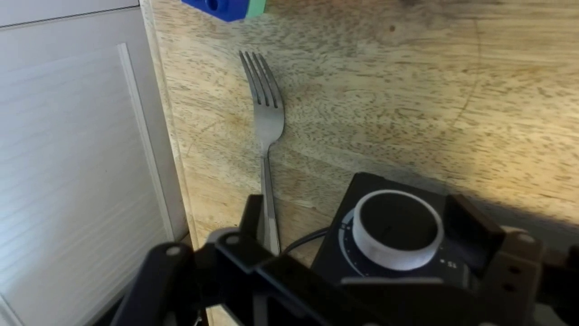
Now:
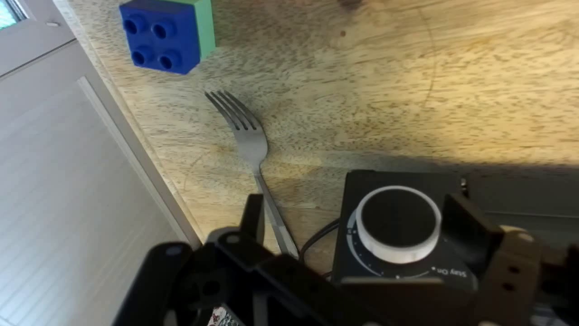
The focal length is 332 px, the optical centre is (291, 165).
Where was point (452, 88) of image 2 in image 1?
[486, 112]
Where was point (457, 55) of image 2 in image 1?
[500, 78]
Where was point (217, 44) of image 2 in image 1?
[265, 10]
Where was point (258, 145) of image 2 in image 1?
[274, 125]
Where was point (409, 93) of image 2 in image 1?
[441, 108]
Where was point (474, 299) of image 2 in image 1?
on the gripper
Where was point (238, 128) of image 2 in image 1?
[259, 102]
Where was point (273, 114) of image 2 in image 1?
[298, 97]
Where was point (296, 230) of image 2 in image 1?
[285, 228]
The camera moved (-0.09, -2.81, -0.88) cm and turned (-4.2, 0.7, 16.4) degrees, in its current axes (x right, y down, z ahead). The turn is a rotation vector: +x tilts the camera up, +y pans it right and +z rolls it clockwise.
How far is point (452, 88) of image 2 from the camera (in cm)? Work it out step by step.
In image 1: (486, 112)
Lens distortion: small
Corrected for the turn = (486, 112) rotated by (4.2, -0.7, -16.4) degrees = (458, 34)
Parallax in y = 34 - 88 = -54 px
Pixels from centre = 34 - 165 = -131 px
Depth = (focal length * move down - pixels from centre * move ahead) / parallax = (332 * (-2.81) - (-131) * (-0.88)) / (-54) = (-932.92 - 115.28) / (-54) = -1048.2 / (-54) = 19.4 cm
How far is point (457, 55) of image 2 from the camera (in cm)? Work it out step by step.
In image 1: (500, 78)
Lens distortion: small
Corrected for the turn = (500, 78) rotated by (4.2, -0.7, -16.4) degrees = (463, -4)
Parallax in y = -4 - 55 = -59 px
Pixels from centre = -4 - 165 = -169 px
Depth = (focal length * move down - pixels from centre * move ahead) / parallax = (332 * (-2.81) - (-169) * (-0.88)) / (-59) = (-932.92 - 148.72) / (-59) = -1081.64 / (-59) = 18.3 cm
